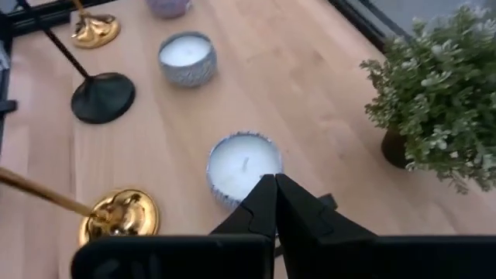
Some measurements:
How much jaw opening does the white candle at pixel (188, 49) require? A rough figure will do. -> 5cm
